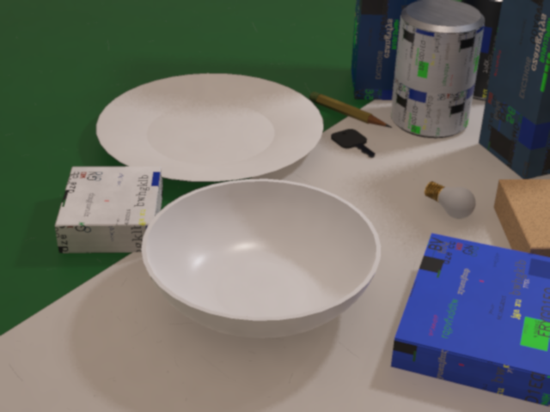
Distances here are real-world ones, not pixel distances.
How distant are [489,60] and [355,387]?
0.429 m

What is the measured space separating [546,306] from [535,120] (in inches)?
8.01

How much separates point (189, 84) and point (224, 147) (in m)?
0.117

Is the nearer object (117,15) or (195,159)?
(195,159)

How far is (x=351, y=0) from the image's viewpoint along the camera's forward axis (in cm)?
111.2

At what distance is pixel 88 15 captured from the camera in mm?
1052

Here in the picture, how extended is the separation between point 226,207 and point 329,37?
0.415 meters

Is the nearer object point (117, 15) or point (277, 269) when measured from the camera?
point (277, 269)

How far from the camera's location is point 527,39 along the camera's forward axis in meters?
0.712

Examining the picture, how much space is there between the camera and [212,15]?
1062mm

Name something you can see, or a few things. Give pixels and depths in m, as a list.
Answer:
- pencil (346, 109): 0.842 m
- plate (210, 127): 0.815 m

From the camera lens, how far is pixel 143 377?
0.550 metres

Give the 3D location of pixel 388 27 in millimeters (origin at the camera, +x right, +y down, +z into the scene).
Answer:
(108, -170, 834)

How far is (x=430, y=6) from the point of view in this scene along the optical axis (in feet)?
2.598

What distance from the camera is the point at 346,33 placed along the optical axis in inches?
40.19

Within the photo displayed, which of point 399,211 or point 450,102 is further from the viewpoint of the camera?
point 450,102

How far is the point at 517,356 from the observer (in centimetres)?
53.7

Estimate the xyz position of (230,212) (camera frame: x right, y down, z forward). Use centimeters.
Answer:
(-3.3, 0.5, 66.0)
